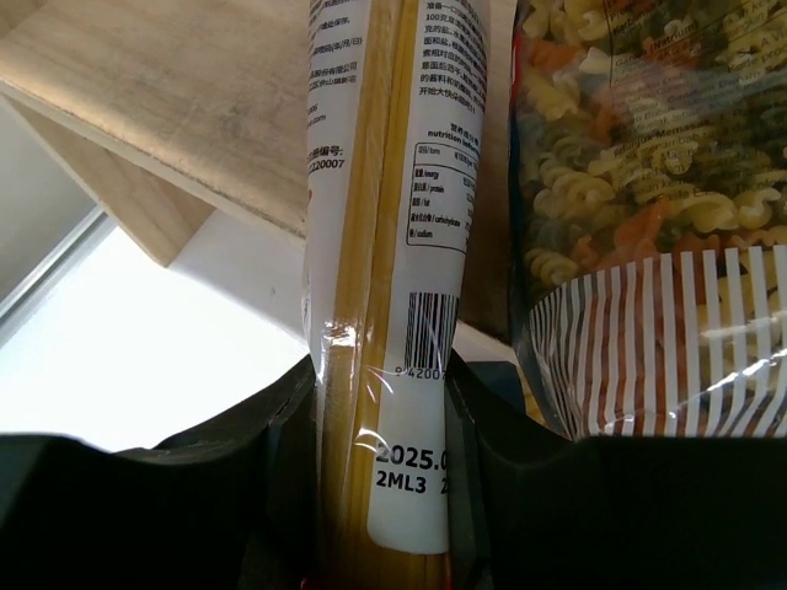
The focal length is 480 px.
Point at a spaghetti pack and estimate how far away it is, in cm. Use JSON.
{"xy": [394, 246], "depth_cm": 11.8}
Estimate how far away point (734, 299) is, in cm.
7.8
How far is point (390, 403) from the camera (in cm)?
11.0
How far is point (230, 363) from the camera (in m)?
0.379
